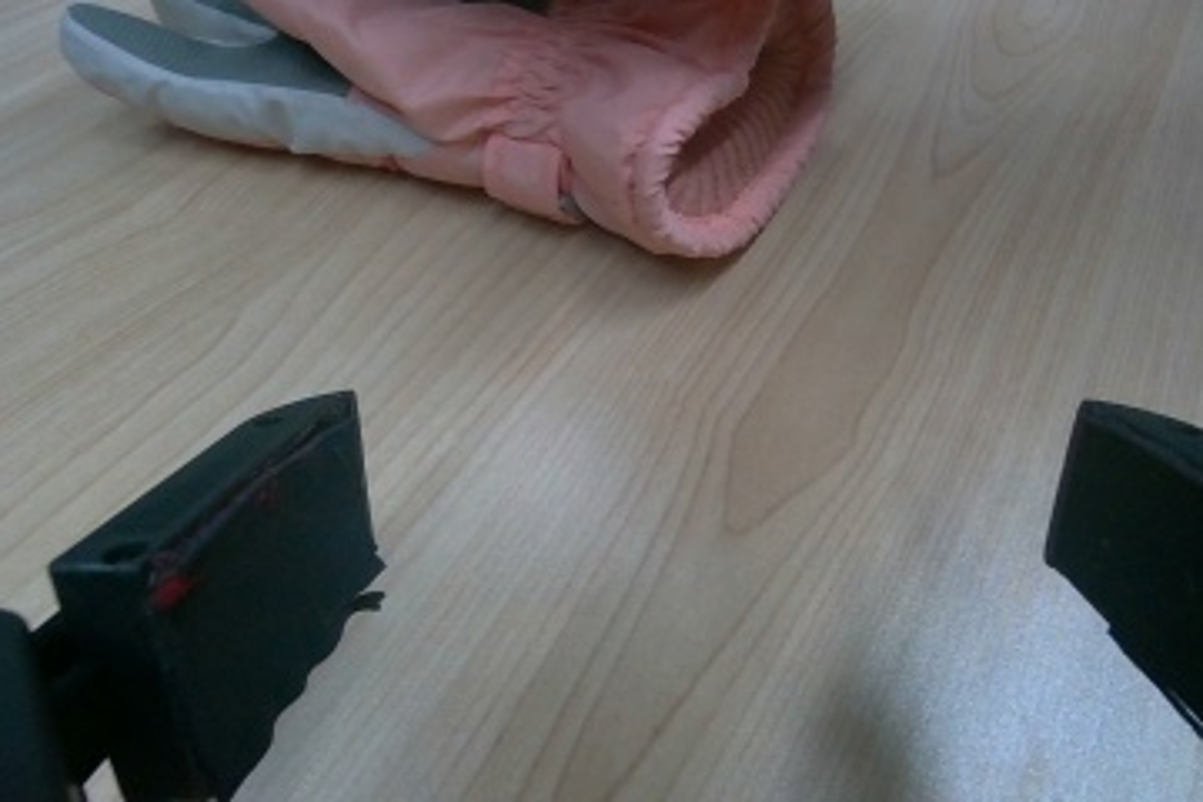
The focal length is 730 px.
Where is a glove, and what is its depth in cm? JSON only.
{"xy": [623, 111], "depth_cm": 15.1}
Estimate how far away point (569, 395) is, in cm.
15.9
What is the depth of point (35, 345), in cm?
17.3
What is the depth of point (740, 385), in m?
0.16
